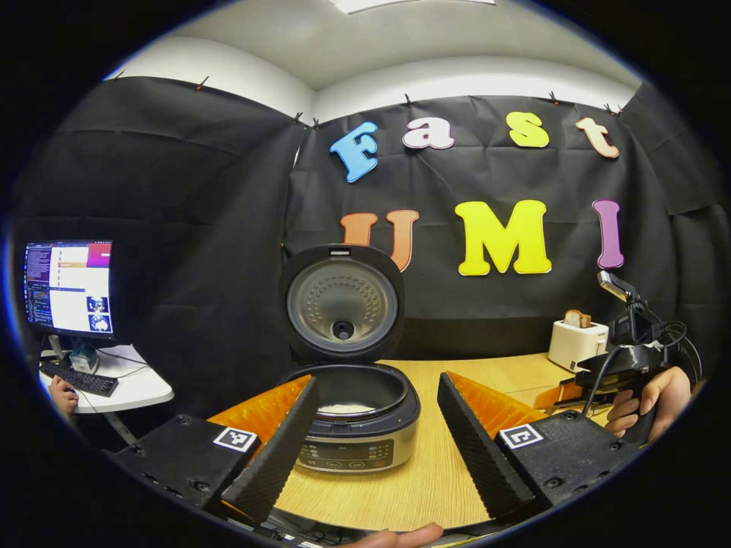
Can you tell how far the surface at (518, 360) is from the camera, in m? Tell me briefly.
Seen from the camera, the surface at (518, 360) lies at a depth of 0.644 m.
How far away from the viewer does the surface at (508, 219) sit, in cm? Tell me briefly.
From where the picture was taken, the surface at (508, 219) is about 67.5 cm away.
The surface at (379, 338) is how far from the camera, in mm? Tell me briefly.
In camera coordinates, the surface at (379, 338) has a depth of 412 mm.
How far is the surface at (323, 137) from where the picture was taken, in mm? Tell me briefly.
The estimated depth of the surface at (323, 137) from the camera is 1055 mm.
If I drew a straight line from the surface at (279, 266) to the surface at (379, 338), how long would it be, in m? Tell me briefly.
The surface at (279, 266) and the surface at (379, 338) are 0.735 m apart.
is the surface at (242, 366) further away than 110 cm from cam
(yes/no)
no
